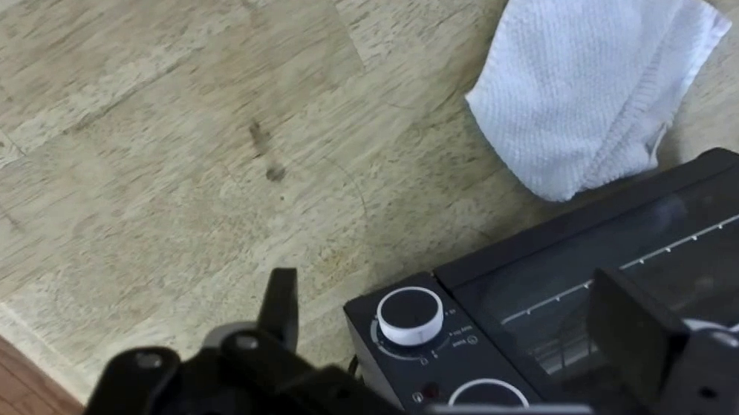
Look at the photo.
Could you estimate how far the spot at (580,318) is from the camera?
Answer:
350 millimeters
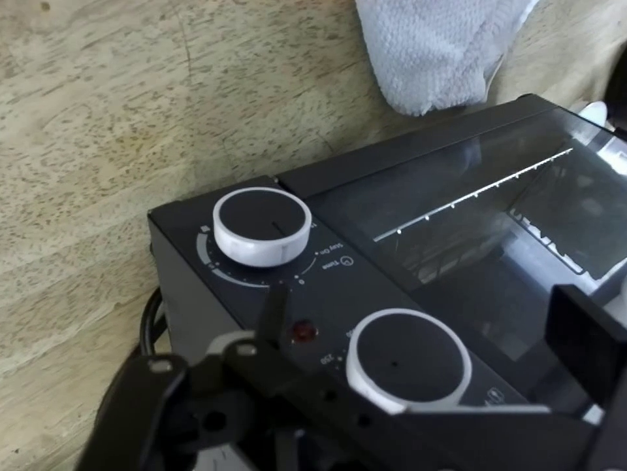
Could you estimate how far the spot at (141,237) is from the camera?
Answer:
253 millimeters
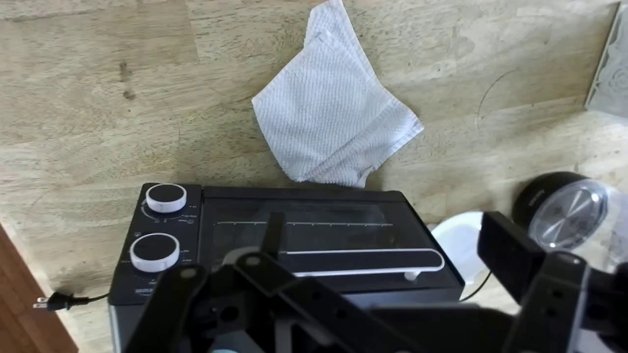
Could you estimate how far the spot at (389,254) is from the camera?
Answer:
368 millimeters
